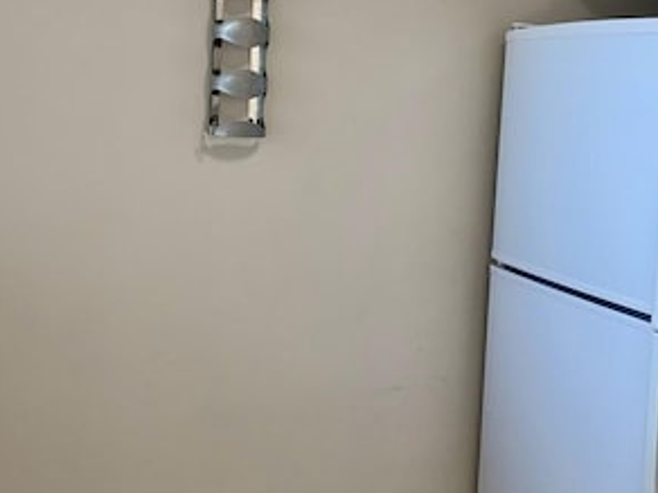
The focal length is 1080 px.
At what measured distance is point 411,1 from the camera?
2451mm

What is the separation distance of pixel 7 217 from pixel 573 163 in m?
1.17

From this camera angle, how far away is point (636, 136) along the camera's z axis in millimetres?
1999

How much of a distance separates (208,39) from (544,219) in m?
0.82

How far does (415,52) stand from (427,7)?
0.11 meters

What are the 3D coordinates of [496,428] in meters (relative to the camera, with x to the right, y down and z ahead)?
(0.39, 0.42, 2.52)

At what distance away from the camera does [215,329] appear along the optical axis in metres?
2.41

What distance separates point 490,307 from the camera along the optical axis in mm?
2545

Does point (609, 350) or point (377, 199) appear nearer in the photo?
point (609, 350)

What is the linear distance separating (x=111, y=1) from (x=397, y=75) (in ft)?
2.19

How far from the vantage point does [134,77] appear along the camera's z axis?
227 centimetres

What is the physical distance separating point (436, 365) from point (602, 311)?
1.97 ft

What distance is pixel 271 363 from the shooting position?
97.2 inches

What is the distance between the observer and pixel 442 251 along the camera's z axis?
257 cm

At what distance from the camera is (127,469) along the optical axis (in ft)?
7.87

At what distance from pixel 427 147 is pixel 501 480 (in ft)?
2.59

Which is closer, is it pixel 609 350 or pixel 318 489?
pixel 609 350

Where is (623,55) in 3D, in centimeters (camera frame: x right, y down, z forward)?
(56, -36, 203)

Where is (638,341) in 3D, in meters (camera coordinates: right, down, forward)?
(0.57, 0.17, 1.99)

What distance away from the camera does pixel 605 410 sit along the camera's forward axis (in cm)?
211
